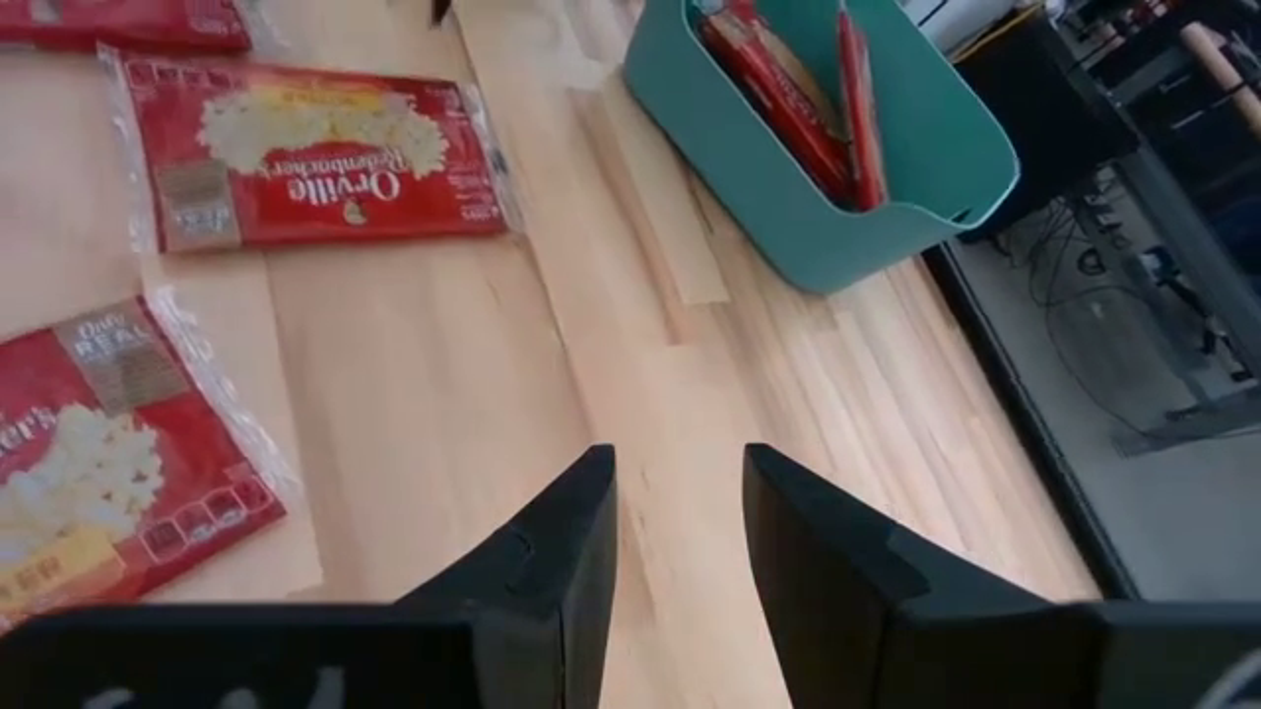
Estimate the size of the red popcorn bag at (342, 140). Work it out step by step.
True size ≈ 17.3 cm
Endpoints: (129, 151), (489, 133)
Apparent size = sqrt((489 - 129)^2 + (151 - 133)^2) = 360 px
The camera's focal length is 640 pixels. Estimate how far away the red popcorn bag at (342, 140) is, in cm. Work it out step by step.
Depth = focal length * true size / apparent size = 640 * 17.3 / 360 = 30.8 cm
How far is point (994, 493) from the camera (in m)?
0.48
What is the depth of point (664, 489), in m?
0.34
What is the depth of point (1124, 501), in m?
2.18
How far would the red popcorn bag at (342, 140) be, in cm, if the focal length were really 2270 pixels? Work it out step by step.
Depth = focal length * true size / apparent size = 2270 * 17.3 / 360 = 109.1 cm
